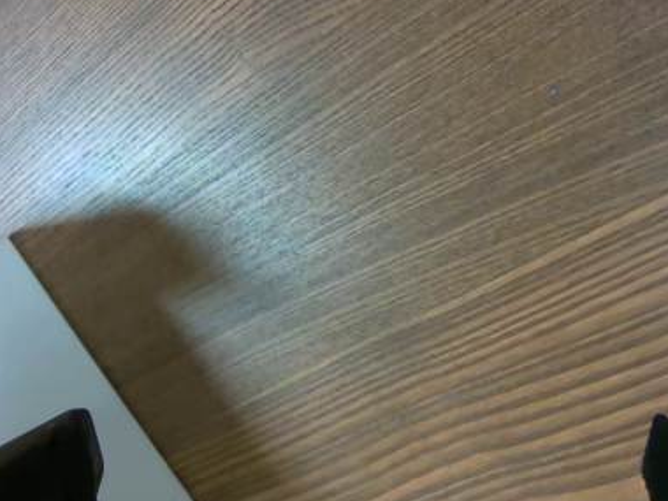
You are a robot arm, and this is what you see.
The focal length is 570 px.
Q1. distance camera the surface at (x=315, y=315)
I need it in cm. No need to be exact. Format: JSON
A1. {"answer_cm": 27}

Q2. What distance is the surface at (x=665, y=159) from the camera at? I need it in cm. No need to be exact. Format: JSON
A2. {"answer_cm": 19}

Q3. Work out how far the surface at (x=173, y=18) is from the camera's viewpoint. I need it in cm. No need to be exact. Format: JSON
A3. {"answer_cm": 24}

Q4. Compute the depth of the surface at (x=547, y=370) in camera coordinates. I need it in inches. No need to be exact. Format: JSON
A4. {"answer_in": 9}

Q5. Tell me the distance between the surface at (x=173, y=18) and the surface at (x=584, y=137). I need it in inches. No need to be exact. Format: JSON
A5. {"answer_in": 7}

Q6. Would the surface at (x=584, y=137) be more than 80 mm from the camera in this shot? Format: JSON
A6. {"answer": true}

